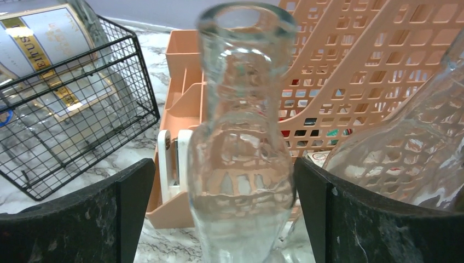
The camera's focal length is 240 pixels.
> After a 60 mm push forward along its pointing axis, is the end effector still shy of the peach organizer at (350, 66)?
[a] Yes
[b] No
a
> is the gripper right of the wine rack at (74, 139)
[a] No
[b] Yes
b
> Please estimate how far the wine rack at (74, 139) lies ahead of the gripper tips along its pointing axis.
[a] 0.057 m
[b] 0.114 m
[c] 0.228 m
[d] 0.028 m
b
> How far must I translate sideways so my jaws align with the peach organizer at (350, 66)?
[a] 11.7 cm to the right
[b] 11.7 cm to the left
a
